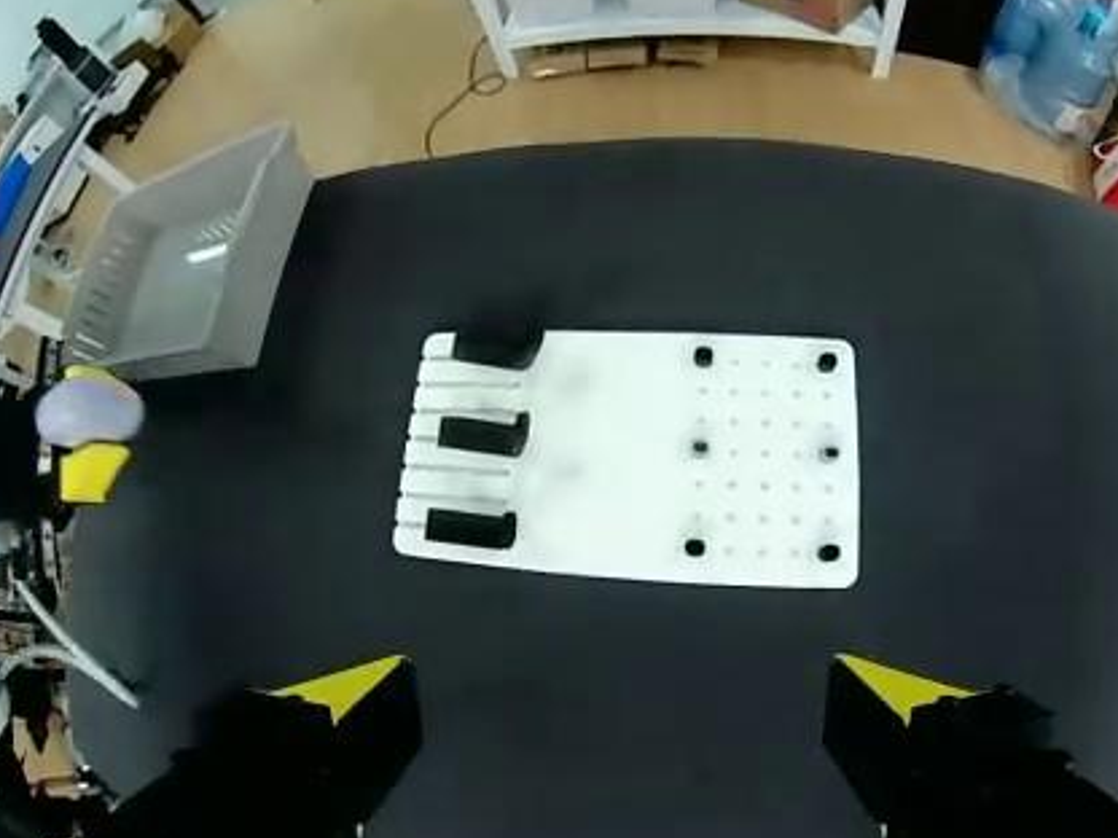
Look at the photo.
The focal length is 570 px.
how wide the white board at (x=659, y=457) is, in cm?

That'd be about 15.7 cm.

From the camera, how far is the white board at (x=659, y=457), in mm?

I'd estimate 348 mm.

